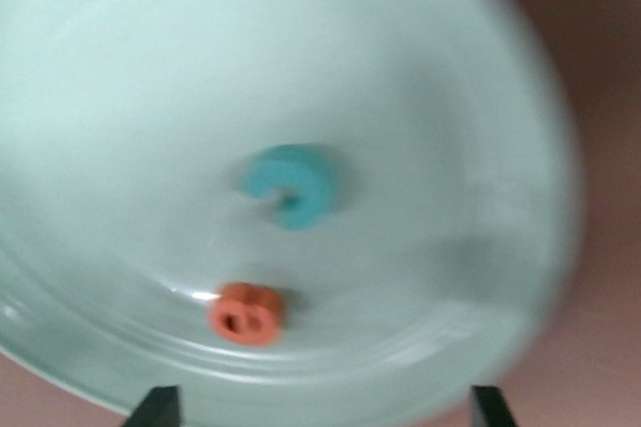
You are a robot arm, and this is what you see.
In the wrist camera image, does the gripper need to move up or down to point straight at the plate located at (130, 9)?
up
In the left-right direction, how far is the plate located at (130, 9) from the fingers, in millimetres?
left: 48 mm
Say the depth of the plate located at (130, 9). I need it in millimetres.
approx. 144 mm
